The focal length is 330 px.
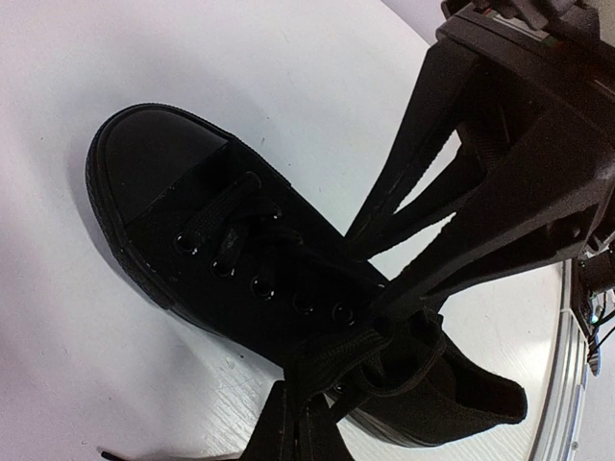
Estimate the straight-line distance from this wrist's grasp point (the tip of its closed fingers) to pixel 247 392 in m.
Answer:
0.061

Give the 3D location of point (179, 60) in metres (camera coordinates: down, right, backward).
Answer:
(-0.123, -0.090, -0.213)

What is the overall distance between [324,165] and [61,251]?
17.6cm

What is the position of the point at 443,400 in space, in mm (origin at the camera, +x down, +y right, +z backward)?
(74, 60, -115)

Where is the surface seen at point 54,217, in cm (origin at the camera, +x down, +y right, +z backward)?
(-0.3, -12.2, -13.1)

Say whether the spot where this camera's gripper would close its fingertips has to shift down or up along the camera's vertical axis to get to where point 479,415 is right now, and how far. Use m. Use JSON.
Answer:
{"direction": "down", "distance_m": 0.034}

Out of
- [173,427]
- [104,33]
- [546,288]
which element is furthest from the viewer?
[546,288]

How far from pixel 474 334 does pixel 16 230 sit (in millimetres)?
315

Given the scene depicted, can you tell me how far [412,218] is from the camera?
4.64 inches

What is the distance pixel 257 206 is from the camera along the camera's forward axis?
135 millimetres

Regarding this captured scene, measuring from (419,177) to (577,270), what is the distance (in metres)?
0.506

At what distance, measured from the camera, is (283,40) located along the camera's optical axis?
286mm

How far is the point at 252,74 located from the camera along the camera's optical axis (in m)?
0.241

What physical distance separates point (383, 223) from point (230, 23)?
0.259 metres

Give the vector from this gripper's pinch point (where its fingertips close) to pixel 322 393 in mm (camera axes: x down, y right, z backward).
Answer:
(-6, 6, 12)

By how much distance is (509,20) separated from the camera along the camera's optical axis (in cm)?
7.2

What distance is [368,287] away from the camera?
128mm

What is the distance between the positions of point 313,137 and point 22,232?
20.1 cm

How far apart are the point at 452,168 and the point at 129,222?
0.424 ft

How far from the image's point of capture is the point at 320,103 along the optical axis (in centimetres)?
26.4

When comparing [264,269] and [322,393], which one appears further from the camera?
[264,269]

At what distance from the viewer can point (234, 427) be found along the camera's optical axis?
0.131m

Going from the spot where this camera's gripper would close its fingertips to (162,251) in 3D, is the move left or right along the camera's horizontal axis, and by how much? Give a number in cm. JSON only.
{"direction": "left", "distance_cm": 5.1}

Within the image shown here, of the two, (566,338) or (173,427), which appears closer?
(173,427)

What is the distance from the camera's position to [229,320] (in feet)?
0.383

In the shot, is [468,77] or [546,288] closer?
[468,77]

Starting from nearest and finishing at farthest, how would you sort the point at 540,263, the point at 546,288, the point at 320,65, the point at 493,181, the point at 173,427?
the point at 493,181 < the point at 540,263 < the point at 173,427 < the point at 320,65 < the point at 546,288
